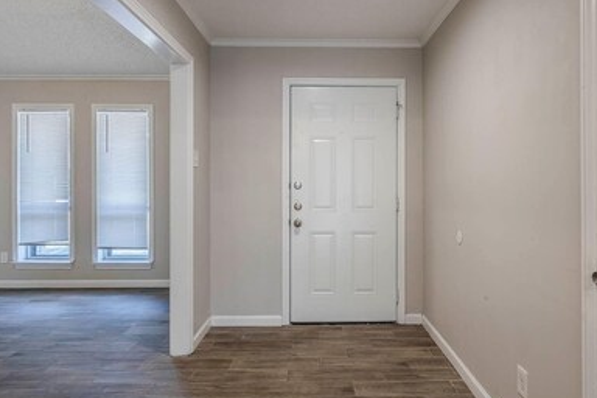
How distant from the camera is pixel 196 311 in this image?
3202 mm

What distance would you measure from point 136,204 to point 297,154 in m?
2.46

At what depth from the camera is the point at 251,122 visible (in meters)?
3.48

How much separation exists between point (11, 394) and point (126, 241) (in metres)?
2.57

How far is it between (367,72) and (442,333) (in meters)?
2.15

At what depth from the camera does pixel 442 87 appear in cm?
292

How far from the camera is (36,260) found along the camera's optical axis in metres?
5.05

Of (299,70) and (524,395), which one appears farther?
(299,70)

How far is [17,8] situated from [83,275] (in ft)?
9.95

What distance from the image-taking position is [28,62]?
14.7 feet

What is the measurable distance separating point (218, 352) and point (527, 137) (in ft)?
8.06

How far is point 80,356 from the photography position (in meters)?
3.07

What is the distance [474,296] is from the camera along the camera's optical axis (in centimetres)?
238

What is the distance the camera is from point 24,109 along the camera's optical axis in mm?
4948

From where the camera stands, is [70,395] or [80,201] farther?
[80,201]

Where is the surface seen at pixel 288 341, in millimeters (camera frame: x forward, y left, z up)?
(3230, 69, -1086)

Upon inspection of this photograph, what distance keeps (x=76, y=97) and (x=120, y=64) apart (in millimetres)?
858

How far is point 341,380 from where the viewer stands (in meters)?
2.59

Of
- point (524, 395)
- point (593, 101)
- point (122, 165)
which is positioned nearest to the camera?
point (593, 101)

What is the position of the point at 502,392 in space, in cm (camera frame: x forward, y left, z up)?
(203, -101, -95)

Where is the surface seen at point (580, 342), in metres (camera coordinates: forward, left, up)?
(1.41, -0.98, -0.50)

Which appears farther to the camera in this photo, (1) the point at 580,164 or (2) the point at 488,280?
(2) the point at 488,280

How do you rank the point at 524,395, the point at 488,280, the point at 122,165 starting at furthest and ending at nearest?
the point at 122,165 → the point at 488,280 → the point at 524,395
